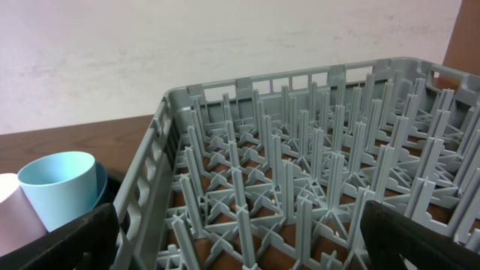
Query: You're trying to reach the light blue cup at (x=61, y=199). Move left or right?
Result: Left.
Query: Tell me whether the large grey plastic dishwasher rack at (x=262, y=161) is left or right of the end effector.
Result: Right.
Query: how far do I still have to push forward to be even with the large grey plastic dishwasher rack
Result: Approximately 26.3 cm.
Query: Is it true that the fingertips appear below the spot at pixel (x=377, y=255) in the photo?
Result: No.
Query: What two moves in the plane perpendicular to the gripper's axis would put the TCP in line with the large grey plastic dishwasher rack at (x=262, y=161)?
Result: Right: 3.8 cm, down: 13.0 cm.
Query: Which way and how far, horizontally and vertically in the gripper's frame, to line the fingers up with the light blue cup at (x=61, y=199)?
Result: Left: 19.5 cm, down: 10.4 cm.
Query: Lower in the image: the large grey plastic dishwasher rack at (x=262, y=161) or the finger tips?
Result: The finger tips.
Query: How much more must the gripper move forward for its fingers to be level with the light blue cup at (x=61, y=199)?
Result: Approximately 13.7 cm.
